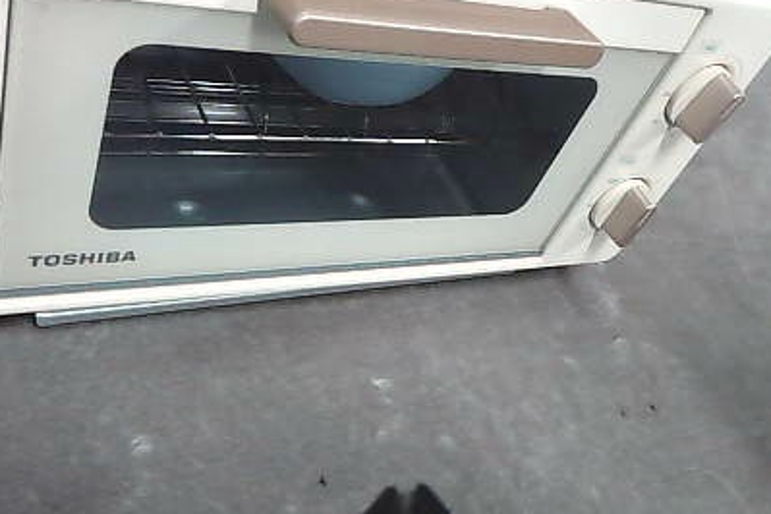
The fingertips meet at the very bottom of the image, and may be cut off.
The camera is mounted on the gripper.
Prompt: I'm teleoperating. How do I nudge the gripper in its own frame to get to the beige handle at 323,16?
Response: left by 2.8 centimetres, up by 5.8 centimetres, forward by 18.4 centimetres

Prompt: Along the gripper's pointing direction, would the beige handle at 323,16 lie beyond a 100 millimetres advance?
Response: yes

